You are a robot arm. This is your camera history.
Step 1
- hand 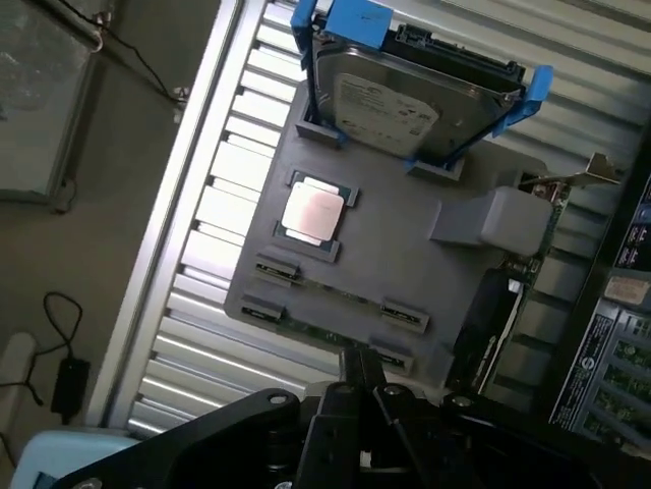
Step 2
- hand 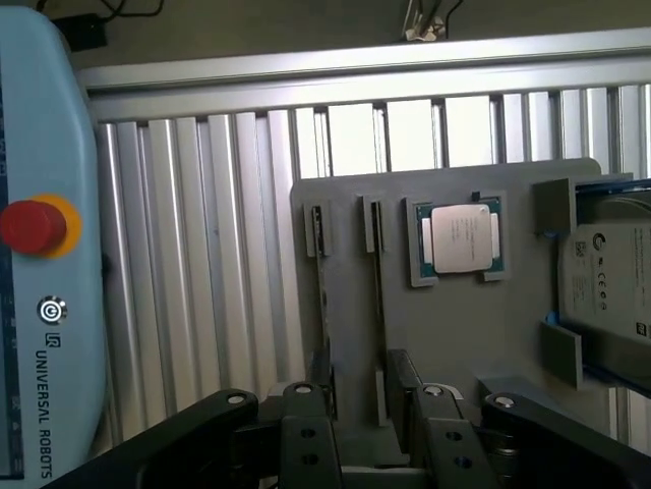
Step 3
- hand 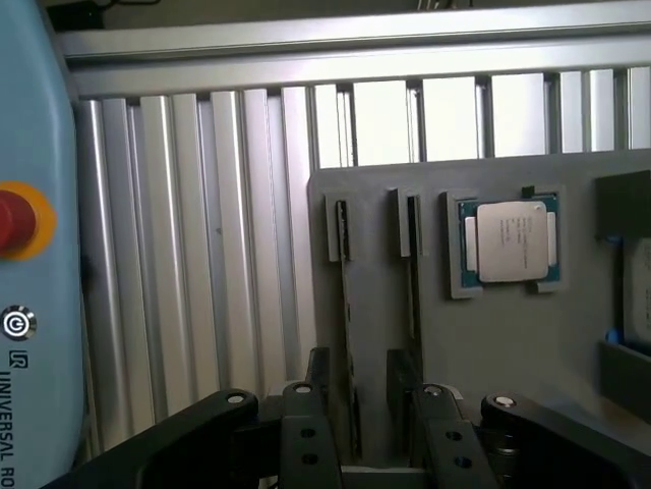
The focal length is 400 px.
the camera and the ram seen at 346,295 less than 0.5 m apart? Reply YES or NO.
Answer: YES
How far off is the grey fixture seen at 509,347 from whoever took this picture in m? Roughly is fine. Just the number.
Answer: 0.23
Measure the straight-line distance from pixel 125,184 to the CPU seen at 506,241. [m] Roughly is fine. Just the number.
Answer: 0.21
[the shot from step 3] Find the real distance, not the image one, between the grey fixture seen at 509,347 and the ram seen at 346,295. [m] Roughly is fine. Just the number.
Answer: 0.10
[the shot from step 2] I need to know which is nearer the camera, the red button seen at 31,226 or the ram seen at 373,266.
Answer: red button
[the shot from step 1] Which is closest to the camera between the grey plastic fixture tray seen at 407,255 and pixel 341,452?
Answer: pixel 341,452
